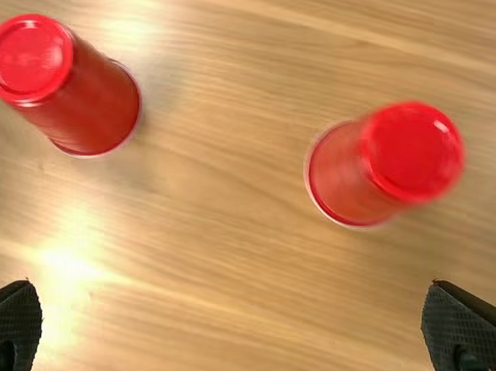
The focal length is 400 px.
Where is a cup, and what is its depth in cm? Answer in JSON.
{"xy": [76, 94], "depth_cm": 27.3}
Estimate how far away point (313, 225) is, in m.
0.348
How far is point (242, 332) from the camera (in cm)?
33.6
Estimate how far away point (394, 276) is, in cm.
34.0
